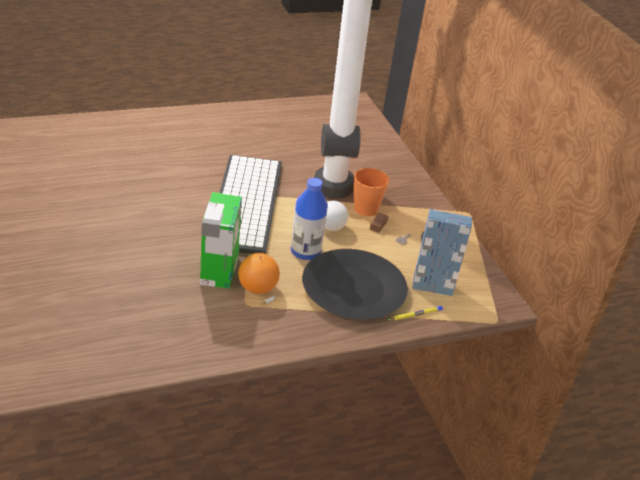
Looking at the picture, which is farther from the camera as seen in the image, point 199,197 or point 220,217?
point 199,197

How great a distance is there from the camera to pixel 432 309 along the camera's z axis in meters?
1.732

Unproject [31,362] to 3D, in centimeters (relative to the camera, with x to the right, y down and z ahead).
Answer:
(-51.6, 21.9, 151.5)

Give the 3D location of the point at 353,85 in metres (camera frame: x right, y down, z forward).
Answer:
(0.074, -0.341, 1.871)

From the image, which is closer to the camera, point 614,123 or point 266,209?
point 614,123

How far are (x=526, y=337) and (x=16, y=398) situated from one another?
47.41 inches

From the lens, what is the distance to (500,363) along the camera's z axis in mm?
2212

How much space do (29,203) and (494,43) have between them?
3.766 ft

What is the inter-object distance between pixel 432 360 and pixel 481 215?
22.95 inches

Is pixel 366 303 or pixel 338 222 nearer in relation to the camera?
pixel 366 303

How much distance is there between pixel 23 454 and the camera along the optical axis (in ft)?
7.793

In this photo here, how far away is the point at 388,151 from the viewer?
221.1 centimetres

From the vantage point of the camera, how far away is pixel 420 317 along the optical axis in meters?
1.721

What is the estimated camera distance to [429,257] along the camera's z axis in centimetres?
173.1

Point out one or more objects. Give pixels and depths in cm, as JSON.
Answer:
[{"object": "keyboard", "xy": [256, 198], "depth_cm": 195.0}]

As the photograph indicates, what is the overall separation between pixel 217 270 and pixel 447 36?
98.7 cm

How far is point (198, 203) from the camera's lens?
1.941 m

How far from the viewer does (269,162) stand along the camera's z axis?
6.803ft
